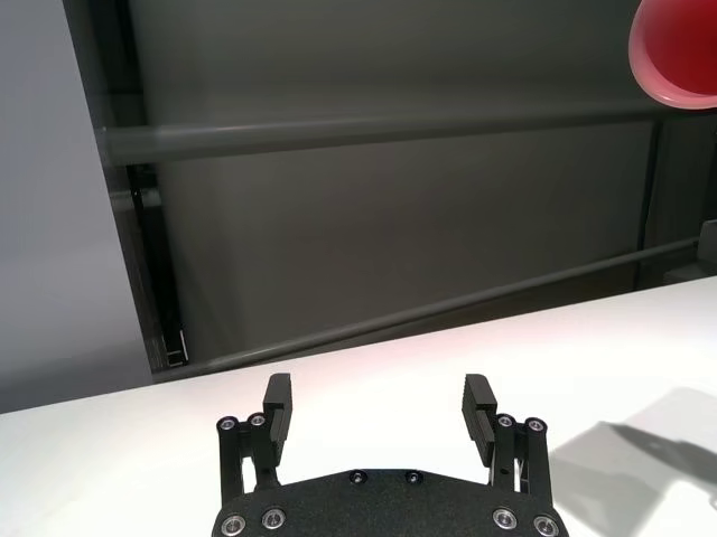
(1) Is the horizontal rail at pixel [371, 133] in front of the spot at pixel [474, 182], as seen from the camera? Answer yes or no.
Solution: Yes
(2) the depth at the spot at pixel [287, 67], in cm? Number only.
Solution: 80.7
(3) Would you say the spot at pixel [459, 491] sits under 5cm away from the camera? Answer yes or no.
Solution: No
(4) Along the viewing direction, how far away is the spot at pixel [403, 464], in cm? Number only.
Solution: 31.7
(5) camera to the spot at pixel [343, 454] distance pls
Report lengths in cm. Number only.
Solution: 32.9
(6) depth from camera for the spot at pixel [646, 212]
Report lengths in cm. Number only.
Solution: 132.2
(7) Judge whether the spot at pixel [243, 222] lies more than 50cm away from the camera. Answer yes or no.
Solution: Yes
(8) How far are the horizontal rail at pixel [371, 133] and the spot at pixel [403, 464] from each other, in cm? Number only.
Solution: 49.8
